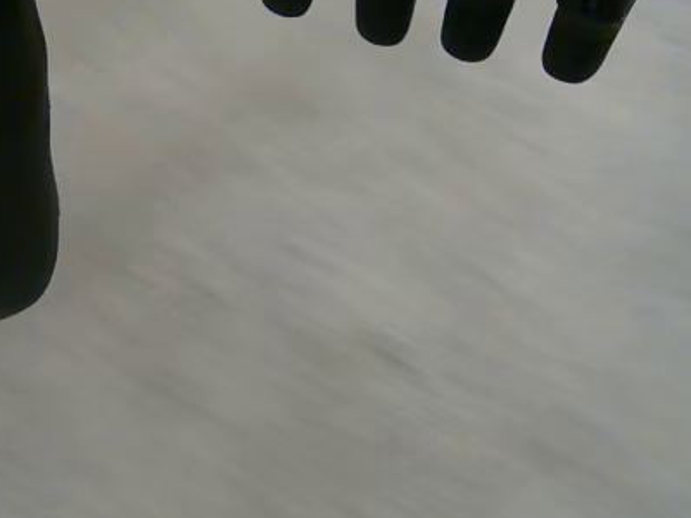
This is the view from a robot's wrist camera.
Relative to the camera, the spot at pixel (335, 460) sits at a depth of 60.5 centimetres.
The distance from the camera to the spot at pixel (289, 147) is 72.2 centimetres.
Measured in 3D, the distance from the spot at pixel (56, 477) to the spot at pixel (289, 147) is 39.7 centimetres.
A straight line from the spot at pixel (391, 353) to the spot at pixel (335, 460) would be 11.3 centimetres long.
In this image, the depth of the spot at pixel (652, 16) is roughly 84.8 centimetres.
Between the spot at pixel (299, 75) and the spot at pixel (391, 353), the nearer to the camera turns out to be the spot at pixel (391, 353).
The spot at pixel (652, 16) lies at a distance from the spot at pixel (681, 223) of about 26.6 centimetres.
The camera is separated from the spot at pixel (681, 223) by 74.5 centimetres.
